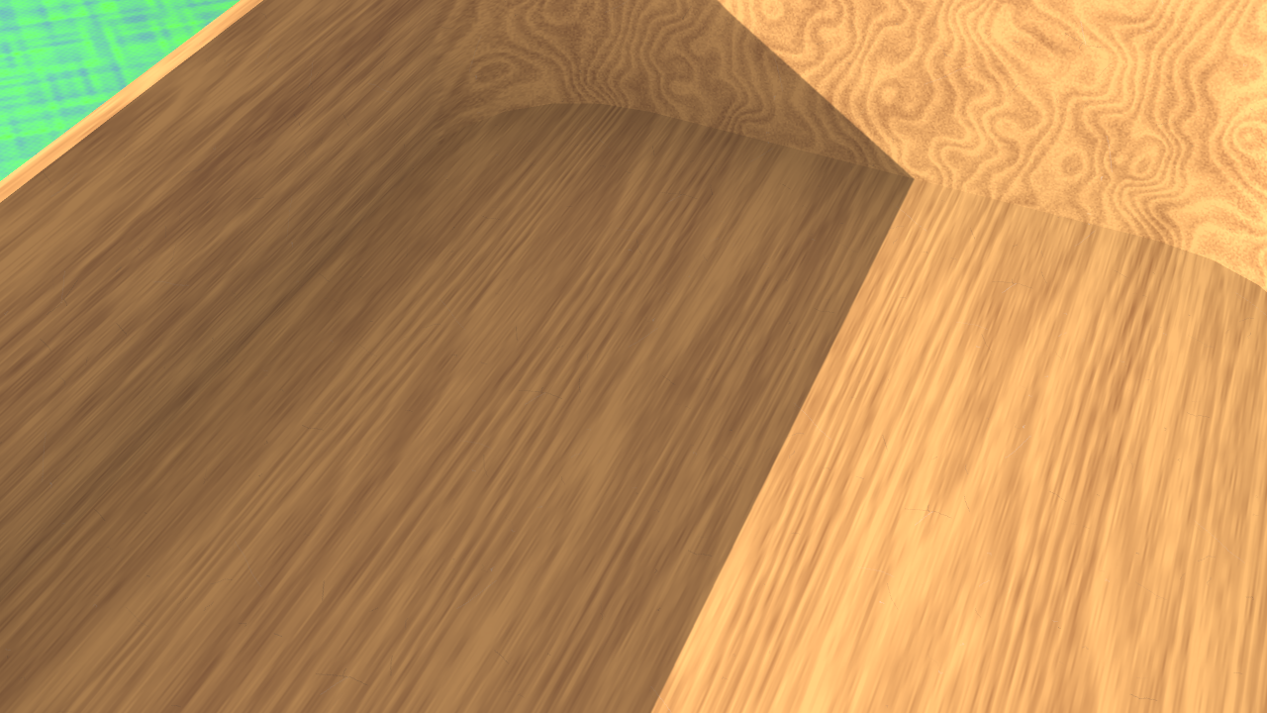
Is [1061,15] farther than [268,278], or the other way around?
[1061,15]

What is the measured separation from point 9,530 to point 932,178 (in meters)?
0.194

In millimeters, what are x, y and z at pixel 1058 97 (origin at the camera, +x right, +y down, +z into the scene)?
(83, -50, 318)

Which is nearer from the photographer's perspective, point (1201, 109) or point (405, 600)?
point (405, 600)

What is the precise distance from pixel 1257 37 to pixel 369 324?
168mm

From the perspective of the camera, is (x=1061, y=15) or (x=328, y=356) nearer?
(x=328, y=356)

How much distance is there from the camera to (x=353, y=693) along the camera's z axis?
22.9 centimetres

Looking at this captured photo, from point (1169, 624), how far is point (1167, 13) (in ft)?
0.385

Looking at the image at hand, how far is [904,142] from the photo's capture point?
337 mm

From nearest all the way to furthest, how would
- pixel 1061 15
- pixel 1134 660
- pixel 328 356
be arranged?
1. pixel 1134 660
2. pixel 328 356
3. pixel 1061 15

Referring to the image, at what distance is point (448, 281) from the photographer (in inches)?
11.97

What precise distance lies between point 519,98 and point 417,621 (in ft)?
0.481

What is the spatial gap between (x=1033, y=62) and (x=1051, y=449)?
0.082 metres

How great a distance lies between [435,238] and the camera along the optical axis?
0.314 metres

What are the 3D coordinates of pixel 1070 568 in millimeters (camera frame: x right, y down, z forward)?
(68, 33, 256)

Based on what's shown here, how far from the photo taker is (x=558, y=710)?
22.8 cm

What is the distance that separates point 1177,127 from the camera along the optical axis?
0.313m

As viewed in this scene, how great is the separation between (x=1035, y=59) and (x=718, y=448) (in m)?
0.105

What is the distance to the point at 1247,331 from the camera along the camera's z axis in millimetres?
306

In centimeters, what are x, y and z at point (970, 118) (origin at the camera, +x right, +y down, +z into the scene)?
(6.7, -4.8, 32.8)

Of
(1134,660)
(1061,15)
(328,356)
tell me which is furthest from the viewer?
(1061,15)

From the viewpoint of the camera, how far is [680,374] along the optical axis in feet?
0.941

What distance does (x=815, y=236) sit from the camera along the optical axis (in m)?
0.322
